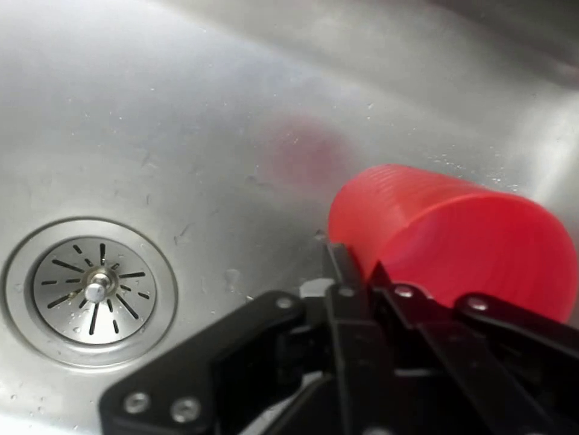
depth to the drain @ [88, 292]: 12 in
measured depth of the spot at [64, 67]: 10 in
distance between the spot at [64, 67] and the drain @ [88, 292]: 6 in
the spot at [182, 353] depth: 4 in
